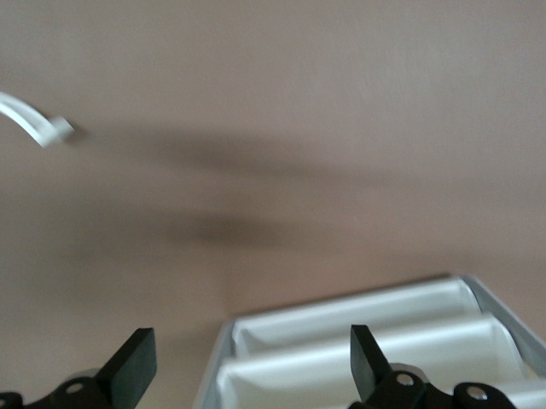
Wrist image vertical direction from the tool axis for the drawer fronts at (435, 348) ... down
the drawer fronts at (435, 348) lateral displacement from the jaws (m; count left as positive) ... -0.15
